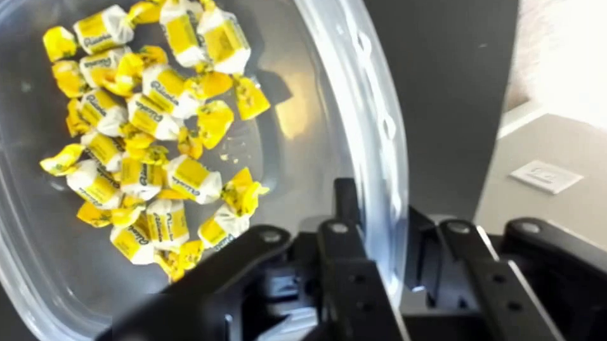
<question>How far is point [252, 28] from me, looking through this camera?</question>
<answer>Around 8.0 in.</answer>
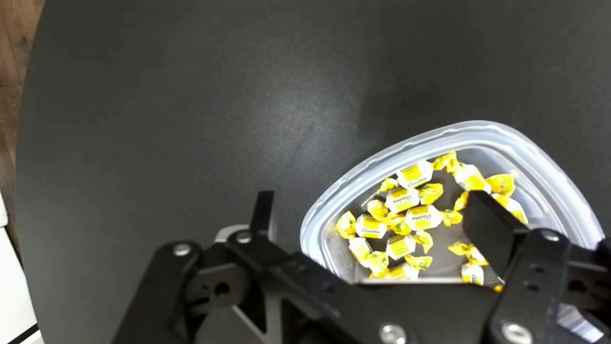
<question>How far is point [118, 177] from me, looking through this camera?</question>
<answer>Around 13.6 in.</answer>
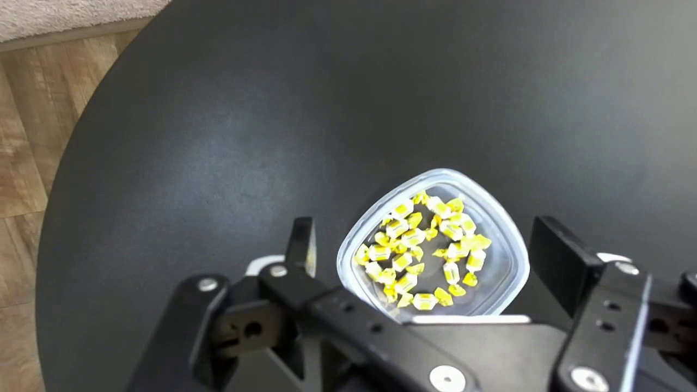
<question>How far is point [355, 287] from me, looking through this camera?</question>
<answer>Around 16.3 in.</answer>
